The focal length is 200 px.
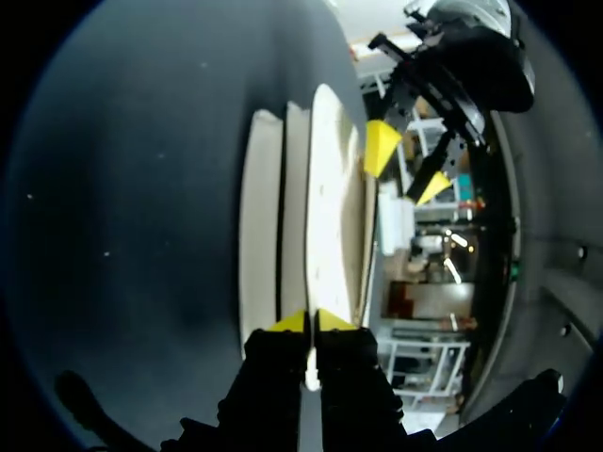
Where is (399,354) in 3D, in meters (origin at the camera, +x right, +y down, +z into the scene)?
(1.521, 2.069, 2.735)

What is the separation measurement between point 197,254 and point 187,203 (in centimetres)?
2.9

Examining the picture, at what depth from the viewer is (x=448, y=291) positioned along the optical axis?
3.69 m

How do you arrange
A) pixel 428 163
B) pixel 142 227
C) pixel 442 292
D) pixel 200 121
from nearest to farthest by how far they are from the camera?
pixel 142 227, pixel 200 121, pixel 428 163, pixel 442 292

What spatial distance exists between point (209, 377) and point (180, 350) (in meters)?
0.03

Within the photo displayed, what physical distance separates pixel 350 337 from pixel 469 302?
16.825 ft

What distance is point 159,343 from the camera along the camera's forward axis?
70mm

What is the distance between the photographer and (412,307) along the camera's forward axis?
4.29 metres

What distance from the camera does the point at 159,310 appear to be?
0.244 ft

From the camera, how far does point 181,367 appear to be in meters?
0.08

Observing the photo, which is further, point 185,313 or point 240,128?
point 240,128

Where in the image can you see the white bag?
(329, 188)

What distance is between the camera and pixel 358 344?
0.237 feet

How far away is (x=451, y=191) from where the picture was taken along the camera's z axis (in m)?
2.10

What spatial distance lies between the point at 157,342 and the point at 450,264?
4.89m

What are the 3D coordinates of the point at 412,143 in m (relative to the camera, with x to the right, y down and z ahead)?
(1.427, -1.267, 2.338)

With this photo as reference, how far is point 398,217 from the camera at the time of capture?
5.311 feet

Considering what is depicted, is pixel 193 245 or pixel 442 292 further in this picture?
pixel 442 292
